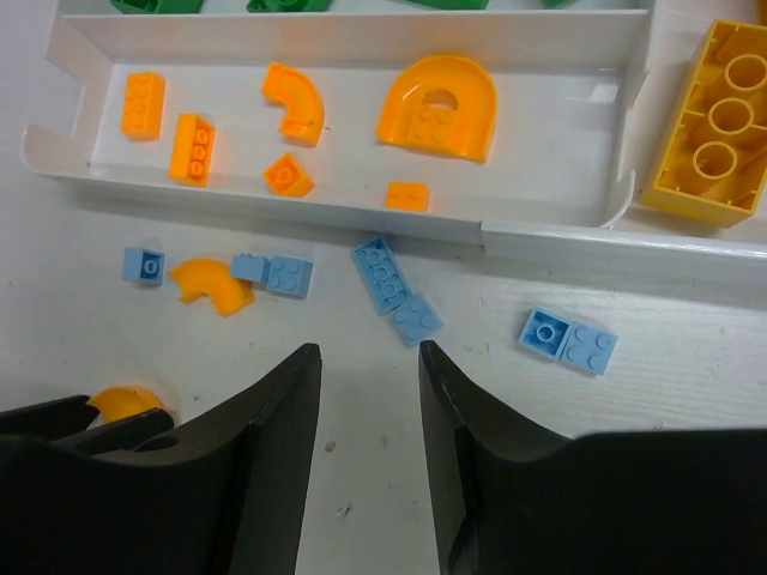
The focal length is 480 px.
Q1. Cutting away the image from the top down, is the yellow brick at (145, 89) gone before the light blue lego at (374, 258)?
A1. Yes

Q2. To tow the yellow brick at (145, 89) over to the light blue lego at (374, 258), which way should the robot drag it, left or right?
A2. Right

